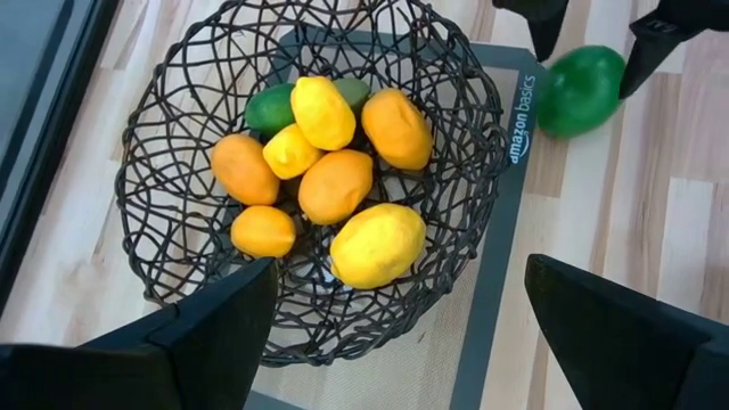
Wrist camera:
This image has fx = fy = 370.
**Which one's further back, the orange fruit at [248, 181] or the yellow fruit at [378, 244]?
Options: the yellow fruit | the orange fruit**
the orange fruit

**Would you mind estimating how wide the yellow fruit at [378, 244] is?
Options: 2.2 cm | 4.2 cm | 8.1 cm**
8.1 cm

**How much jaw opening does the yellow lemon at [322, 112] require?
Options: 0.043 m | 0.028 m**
0.043 m

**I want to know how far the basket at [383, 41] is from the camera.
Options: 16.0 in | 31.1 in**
16.0 in

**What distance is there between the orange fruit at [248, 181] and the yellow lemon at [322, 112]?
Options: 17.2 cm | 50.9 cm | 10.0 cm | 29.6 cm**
10.0 cm

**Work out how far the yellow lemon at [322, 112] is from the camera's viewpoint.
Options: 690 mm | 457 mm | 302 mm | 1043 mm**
302 mm

